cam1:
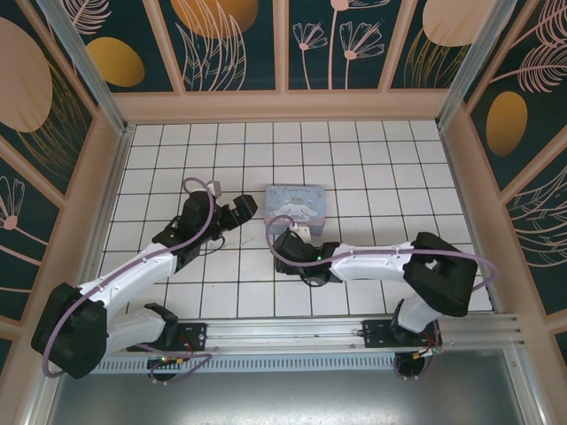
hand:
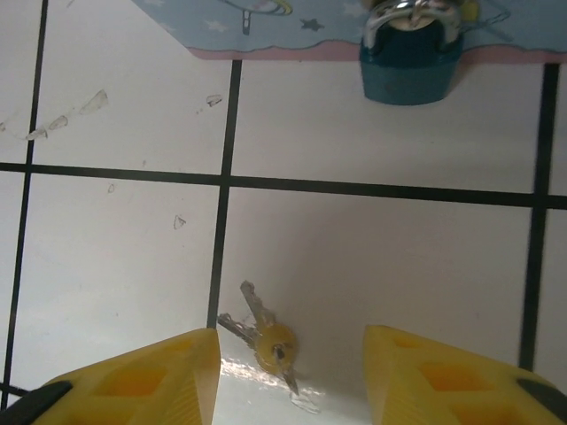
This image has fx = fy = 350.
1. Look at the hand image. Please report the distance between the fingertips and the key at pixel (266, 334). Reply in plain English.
Straight-line range from the fingertips to the key at pixel (266, 334): 3.0 cm.
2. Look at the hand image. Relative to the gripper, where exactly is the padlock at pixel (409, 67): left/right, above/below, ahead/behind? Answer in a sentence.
In the tool frame, the padlock at pixel (409, 67) is offset from the fingertips by 3.0 cm right, 6.7 cm up and 2.7 cm forward.
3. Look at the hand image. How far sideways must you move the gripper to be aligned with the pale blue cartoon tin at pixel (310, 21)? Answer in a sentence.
Measured sideways from the fingers, the position of the pale blue cartoon tin at pixel (310, 21) is 0.5 cm right.
